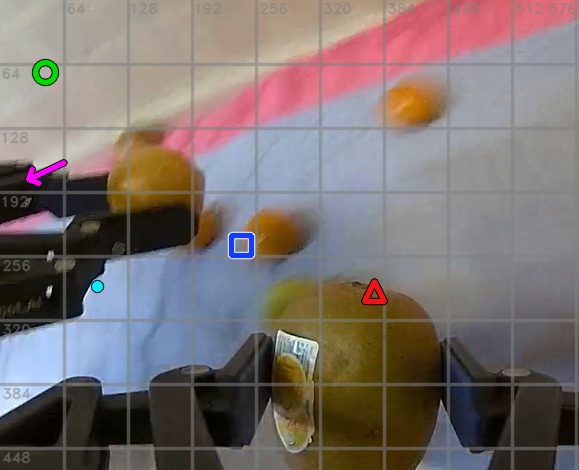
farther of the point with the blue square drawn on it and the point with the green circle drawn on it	the point with the green circle drawn on it
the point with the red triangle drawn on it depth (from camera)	0.132 m
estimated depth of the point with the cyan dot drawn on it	0.446 m
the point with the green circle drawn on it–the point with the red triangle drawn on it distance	0.489 m
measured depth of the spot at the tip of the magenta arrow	0.218 m
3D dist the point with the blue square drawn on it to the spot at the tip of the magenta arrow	0.197 m
